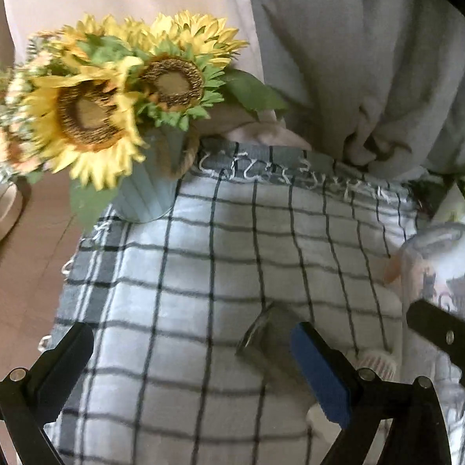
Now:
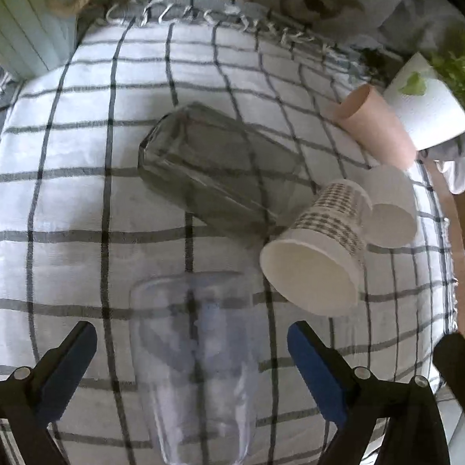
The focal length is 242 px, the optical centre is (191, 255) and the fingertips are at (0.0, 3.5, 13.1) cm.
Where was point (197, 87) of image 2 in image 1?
[277, 264]
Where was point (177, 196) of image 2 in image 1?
[259, 371]
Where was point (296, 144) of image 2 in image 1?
[348, 314]
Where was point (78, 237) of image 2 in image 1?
[183, 387]
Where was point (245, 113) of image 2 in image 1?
[312, 288]
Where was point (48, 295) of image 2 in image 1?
[153, 421]
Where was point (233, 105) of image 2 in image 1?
[304, 280]
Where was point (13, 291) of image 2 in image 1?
[122, 411]
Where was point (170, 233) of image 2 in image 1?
[249, 392]
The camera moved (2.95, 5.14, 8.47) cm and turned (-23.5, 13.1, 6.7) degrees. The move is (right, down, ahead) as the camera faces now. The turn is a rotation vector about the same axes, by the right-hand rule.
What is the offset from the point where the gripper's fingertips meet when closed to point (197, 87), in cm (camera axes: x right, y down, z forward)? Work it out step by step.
Same point in image 1: (277, 264)
Lens distortion: too large to triangulate
Depth ≈ 19.9 cm
Right of the camera ≈ 0.5 cm
Down from the camera ≈ -16.8 cm
From the fingertips = (right, down, depth) - fingertips = (0.5, -16.8, 19.9) - (0.0, 3.5, 13.1) = (0.5, -20.3, 6.8) cm
Would closing now pinch that exact spot? no
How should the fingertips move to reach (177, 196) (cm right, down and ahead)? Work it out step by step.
Same point in image 1: (259, 371)
Lens distortion: too large to triangulate
Depth ≈ 15.8 cm
Right of the camera = (x - centre x) * depth / focal length = (177 - 191) * 15.8 / 242 = -0.9 cm
Down from the camera = (y - centre y) * depth / focal length = (196 - 255) * 15.8 / 242 = -3.9 cm
From the fingertips = (right, down, depth) - fingertips = (-0.9, -3.9, 15.8) - (0.0, 3.5, 13.1) = (-0.9, -7.4, 2.7) cm
Would closing now pinch that exact spot? no
